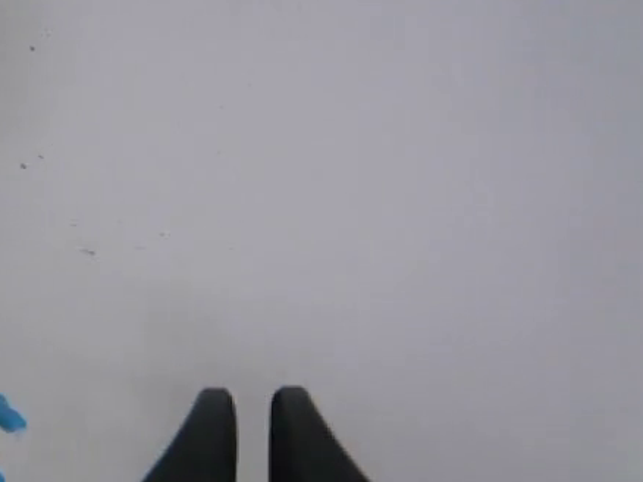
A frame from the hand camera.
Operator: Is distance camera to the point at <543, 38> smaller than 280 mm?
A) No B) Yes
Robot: A
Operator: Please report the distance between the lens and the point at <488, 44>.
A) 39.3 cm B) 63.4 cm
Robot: B
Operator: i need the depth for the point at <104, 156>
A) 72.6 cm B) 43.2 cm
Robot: A
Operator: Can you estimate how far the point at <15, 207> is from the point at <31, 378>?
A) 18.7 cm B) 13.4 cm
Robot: A
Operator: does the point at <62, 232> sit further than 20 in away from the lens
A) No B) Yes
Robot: B
